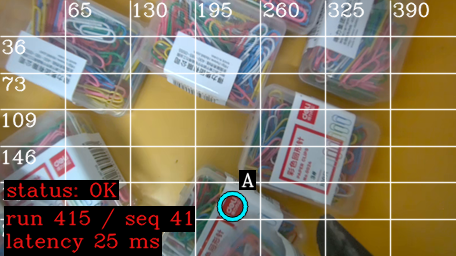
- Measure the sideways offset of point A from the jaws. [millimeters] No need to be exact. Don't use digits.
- Left three millimetres.
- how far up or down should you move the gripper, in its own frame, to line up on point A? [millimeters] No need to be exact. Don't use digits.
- Up six millimetres.
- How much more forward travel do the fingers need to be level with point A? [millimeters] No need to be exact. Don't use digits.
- Five millimetres.
